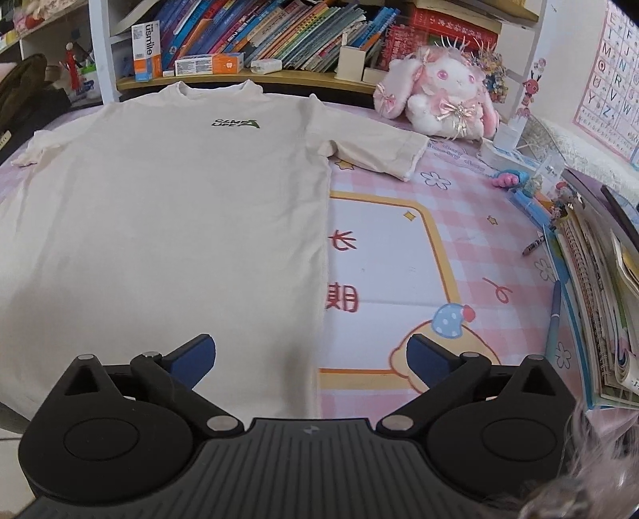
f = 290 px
**Question:** Using depth, how far is point [205, 85] from point [278, 201]? Give it in cm. Roughly is fine.
**Answer:** 45 centimeters

**Question:** Quick one: depth of point [544, 268]? Give it in cm. Roughly is fine.
**Answer:** 28 centimeters

**Question:** I want to know how far point [258, 369] is from the camera. Give it in cm. Roughly is fine.
**Answer:** 19 centimeters

**Question:** Let me know the depth of point [312, 131]. Give it in cm. Roughly is fine.
**Answer:** 41 centimeters

